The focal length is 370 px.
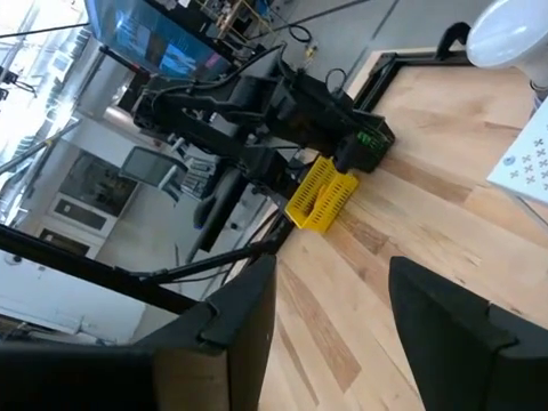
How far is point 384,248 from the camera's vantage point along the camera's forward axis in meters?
0.588

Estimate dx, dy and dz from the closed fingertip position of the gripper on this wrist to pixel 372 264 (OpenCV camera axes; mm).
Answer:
(144, 77, 485)

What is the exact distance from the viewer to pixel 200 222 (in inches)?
49.32

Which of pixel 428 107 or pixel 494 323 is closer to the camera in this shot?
pixel 494 323

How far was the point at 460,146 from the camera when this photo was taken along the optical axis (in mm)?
550

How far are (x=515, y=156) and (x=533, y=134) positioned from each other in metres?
0.024

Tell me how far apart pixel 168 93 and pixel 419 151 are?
449 millimetres

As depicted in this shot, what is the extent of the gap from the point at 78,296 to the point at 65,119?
7.099ft

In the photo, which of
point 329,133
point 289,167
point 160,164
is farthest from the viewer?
point 160,164

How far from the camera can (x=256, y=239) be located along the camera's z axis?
99.9cm

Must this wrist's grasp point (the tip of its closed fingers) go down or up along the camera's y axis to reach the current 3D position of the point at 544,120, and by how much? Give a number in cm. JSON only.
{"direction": "up", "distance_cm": 9.2}

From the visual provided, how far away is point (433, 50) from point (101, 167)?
16.208 feet

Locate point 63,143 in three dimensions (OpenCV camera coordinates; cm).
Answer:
(-260.0, -77.0, 473.5)

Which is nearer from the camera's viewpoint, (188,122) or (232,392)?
(232,392)

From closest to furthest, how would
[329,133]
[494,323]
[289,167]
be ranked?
[494,323] → [329,133] → [289,167]

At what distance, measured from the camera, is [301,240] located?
0.812 m

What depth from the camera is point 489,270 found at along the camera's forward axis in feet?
1.383

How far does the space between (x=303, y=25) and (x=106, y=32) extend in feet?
13.474

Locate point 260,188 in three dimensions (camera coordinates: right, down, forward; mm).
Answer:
(-27, -36, 823)

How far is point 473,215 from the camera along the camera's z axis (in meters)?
0.476

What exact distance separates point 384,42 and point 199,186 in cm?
222.8

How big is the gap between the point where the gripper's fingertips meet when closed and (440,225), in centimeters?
46.1

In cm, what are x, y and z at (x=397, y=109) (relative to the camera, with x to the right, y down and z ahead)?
(25.4, -19.7, 74.1)

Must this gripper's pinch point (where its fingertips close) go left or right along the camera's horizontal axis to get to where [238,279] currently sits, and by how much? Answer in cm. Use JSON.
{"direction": "left", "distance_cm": 2.6}

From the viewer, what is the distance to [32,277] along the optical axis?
156.56 inches

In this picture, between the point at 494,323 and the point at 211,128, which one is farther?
the point at 211,128

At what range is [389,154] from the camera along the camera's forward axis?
2.275ft
